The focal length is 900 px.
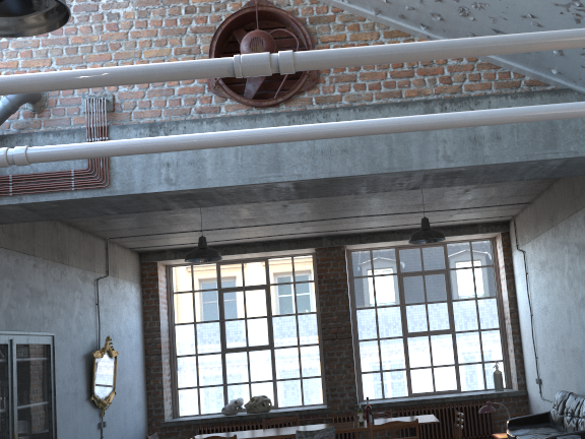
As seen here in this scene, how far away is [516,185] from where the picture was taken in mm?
12458

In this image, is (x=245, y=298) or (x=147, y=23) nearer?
(x=147, y=23)

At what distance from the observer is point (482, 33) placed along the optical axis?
791 cm

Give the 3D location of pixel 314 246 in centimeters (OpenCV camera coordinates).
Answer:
(41, 49, 1660)

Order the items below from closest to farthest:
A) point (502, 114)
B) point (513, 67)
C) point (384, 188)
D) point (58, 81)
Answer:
point (58, 81)
point (502, 114)
point (513, 67)
point (384, 188)

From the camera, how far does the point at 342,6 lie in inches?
338

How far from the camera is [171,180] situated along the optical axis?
27.8ft

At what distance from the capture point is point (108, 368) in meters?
14.0

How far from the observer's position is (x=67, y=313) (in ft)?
41.3

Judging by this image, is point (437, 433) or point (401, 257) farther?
point (401, 257)

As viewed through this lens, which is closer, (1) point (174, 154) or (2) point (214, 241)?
(1) point (174, 154)

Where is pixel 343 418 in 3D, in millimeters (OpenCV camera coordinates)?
(920, 3522, 16093)

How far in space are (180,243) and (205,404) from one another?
10.9ft

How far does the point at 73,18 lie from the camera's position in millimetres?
8890

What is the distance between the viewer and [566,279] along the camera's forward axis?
12102 millimetres

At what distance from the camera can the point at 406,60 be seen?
3886 mm

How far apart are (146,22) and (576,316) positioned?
22.0 ft

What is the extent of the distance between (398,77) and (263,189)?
1687 mm

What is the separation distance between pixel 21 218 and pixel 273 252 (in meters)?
7.79

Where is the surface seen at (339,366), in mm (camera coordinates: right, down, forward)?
(862, 2650, 16358)

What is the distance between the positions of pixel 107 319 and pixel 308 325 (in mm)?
4293

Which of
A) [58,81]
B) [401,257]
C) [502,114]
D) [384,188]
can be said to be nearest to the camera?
[58,81]

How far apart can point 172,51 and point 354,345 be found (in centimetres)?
948
